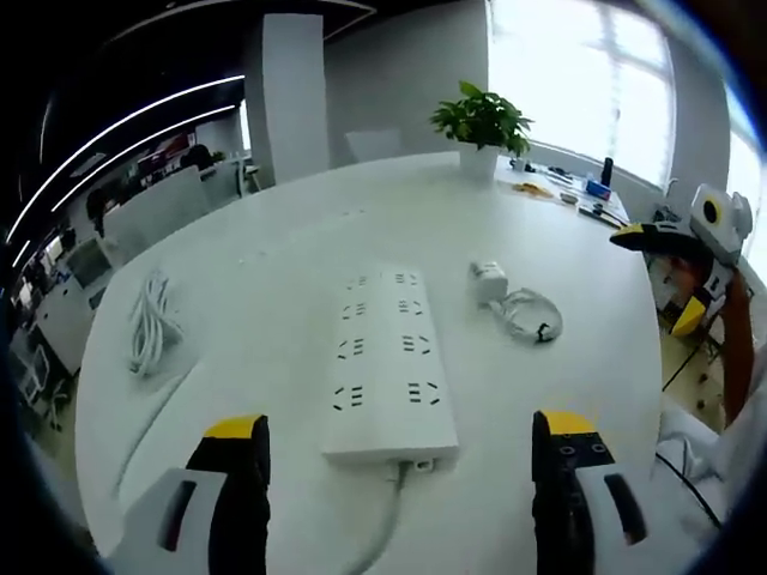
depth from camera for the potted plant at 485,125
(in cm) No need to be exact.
Depth: 65 cm.
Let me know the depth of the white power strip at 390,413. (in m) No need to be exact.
I'd estimate 0.15 m.
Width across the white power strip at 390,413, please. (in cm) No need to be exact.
Close to 9 cm.
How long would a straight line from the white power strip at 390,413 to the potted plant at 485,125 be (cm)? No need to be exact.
Roughly 87 cm in a straight line.
